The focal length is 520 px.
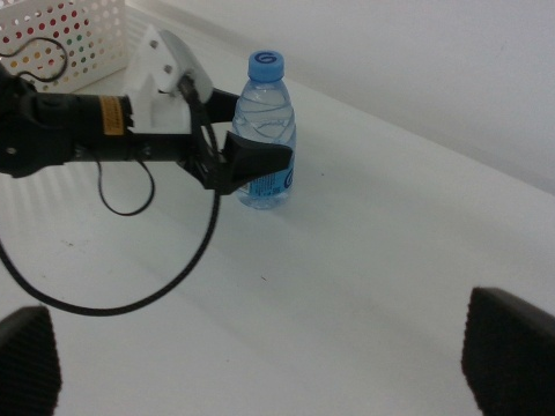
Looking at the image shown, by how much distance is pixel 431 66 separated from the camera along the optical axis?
2.238 feet

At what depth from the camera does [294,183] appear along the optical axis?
0.608 meters

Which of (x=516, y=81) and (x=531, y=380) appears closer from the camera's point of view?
(x=531, y=380)

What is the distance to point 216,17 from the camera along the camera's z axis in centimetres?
87.0

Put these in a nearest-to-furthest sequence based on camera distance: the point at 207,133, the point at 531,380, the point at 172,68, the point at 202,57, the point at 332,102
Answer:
the point at 531,380 < the point at 172,68 < the point at 207,133 < the point at 332,102 < the point at 202,57

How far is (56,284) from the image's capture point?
47.8 centimetres

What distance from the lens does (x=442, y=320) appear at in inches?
19.37

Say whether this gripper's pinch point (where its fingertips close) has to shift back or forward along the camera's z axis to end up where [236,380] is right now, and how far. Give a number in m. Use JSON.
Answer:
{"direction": "forward", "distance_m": 0.310}

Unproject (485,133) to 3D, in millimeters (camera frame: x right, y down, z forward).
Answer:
(260, -94, 686)

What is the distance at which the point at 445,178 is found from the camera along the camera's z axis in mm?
637

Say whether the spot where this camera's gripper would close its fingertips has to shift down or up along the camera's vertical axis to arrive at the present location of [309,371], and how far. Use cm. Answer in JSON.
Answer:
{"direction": "down", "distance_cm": 10.5}

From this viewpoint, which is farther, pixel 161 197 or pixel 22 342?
pixel 161 197

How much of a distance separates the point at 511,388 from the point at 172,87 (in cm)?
35.7

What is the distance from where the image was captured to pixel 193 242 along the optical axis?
530 millimetres

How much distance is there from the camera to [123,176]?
0.591m

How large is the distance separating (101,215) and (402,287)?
0.317 metres

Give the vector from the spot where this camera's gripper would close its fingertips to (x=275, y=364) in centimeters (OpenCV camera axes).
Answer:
(0.1, 10.0, 32.4)

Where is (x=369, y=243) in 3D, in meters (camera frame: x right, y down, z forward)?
(0.095, 0.037, 0.552)

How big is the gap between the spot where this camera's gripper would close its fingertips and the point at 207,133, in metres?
0.334

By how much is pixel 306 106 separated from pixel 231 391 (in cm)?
42.0

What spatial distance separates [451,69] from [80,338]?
1.732ft

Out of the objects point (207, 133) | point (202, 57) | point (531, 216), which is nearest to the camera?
point (207, 133)

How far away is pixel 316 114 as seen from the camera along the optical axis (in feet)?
2.321

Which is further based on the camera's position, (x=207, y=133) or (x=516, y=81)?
(x=516, y=81)

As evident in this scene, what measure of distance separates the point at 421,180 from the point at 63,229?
1.334 ft

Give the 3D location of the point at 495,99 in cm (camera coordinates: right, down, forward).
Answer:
(26.0, -13.0, 65.5)

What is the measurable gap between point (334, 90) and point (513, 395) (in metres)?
0.725
